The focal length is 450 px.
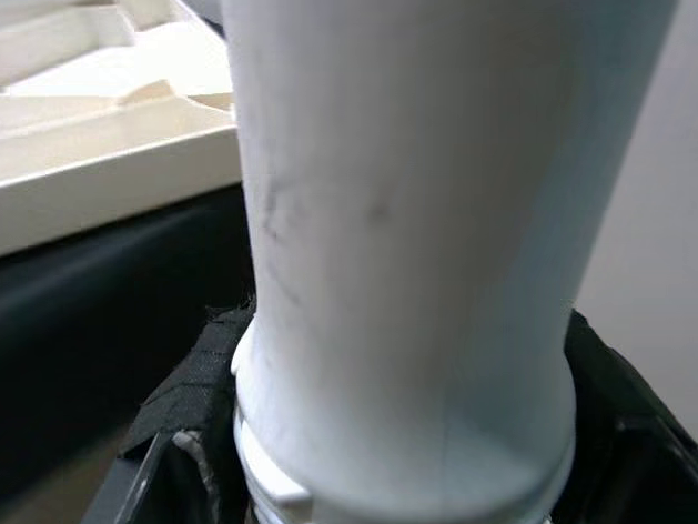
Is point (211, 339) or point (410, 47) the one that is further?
point (211, 339)

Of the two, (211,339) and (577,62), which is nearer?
(577,62)

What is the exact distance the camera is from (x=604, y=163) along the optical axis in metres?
0.050

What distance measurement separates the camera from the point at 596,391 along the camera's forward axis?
0.067 meters

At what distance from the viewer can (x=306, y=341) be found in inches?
2.23

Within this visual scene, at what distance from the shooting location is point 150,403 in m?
0.066

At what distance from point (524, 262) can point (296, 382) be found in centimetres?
3.2

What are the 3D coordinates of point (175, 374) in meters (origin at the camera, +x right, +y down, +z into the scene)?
(-0.027, 0.018, 0.071)

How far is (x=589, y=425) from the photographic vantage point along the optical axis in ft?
0.218

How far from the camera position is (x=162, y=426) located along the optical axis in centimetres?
6.2

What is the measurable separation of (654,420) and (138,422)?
0.072 m

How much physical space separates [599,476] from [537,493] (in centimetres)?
1.1

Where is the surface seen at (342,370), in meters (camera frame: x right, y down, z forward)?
(-0.001, 0.013, 0.055)

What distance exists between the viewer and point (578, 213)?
0.172 feet

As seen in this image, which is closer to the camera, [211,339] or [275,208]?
[275,208]

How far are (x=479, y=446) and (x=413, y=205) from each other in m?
0.032

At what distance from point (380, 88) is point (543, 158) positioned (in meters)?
0.018

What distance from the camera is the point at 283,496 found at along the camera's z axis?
5.8 centimetres

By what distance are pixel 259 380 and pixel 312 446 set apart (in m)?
0.012

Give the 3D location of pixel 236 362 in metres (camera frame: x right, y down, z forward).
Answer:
(-0.018, 0.016, 0.072)

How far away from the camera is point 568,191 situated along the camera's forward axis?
50 millimetres
